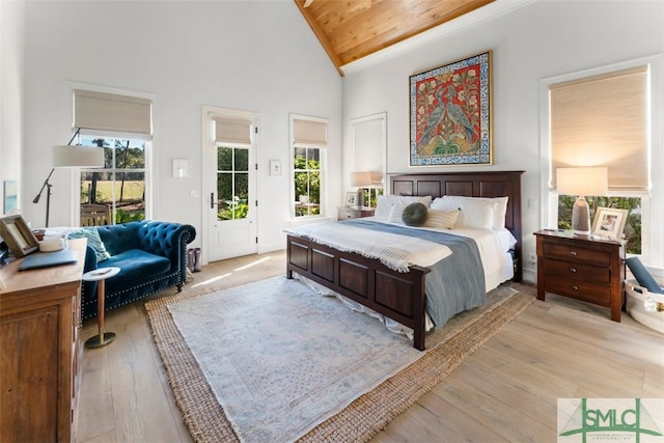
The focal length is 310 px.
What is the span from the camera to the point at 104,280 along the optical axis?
8.87 ft

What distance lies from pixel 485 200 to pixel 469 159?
0.83 m

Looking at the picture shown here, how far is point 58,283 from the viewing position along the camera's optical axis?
1.49m

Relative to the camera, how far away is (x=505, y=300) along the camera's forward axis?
3436mm

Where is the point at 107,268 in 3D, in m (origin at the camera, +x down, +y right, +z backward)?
(0.43, -2.08, -2.90)

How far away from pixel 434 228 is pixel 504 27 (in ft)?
9.27

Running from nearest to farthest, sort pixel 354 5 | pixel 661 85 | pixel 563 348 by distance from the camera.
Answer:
pixel 563 348
pixel 661 85
pixel 354 5

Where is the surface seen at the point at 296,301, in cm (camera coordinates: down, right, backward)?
(88, -39, -345)

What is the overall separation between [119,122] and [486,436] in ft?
16.2

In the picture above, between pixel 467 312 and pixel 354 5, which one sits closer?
pixel 467 312

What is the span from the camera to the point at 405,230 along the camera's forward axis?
3.63 metres

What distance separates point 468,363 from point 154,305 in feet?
10.0

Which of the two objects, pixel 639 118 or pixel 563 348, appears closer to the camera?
pixel 563 348

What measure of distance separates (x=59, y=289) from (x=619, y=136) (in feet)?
15.8

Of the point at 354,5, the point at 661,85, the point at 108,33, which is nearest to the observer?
the point at 661,85

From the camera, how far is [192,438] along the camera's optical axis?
64.7 inches

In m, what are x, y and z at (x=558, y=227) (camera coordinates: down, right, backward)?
(0.08, 2.78, -3.85)

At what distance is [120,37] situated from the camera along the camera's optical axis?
13.3ft

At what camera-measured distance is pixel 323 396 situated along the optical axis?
1943 millimetres

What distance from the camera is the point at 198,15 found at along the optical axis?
15.2 ft

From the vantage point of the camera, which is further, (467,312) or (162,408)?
(467,312)

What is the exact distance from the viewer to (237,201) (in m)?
5.34

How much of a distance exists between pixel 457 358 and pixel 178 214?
4.15m
